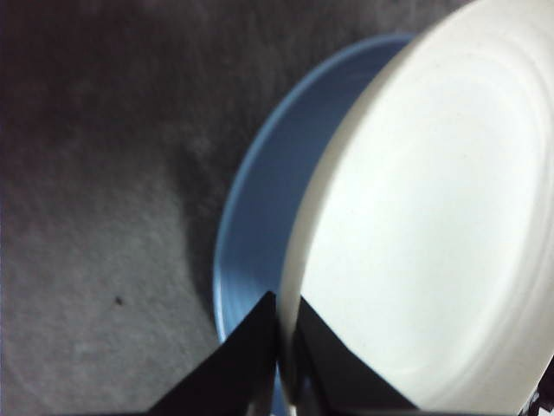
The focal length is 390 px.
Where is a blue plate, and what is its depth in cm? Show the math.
Location: (273, 175)
Edges: (214, 311), (356, 43)
Span in the image = sqrt((356 - 214)^2 + (311 - 43)^2) = 303 px
Real span ≈ 12.3 cm
Depth = focal length * real span / span in the image = 390 * 12.3 / 303 = 15.8 cm
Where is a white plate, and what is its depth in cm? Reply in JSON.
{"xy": [420, 250], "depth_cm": 17.0}
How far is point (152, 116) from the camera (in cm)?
14.9
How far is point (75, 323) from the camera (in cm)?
15.0
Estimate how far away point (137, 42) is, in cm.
14.1
